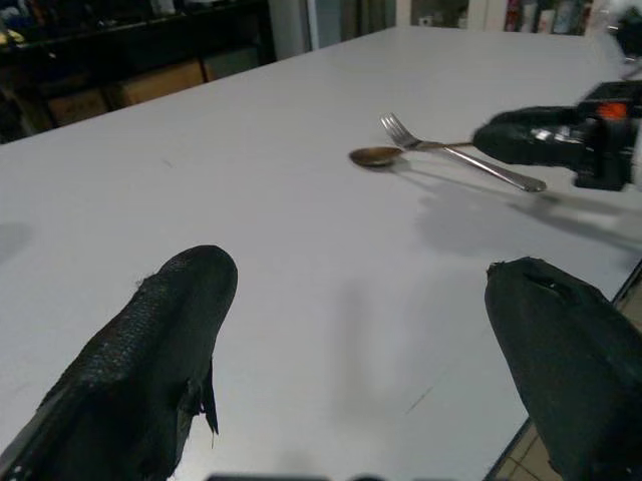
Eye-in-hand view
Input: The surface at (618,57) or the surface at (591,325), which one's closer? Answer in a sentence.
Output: It looks like the surface at (591,325) is nearer.
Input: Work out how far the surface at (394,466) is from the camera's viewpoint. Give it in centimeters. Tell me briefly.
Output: Roughly 17.3 cm.
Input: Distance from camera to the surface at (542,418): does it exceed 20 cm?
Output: No
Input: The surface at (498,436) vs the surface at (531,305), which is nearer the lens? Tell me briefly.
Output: The surface at (531,305).
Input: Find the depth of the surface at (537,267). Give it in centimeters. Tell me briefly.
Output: Depth: 8.6 cm.
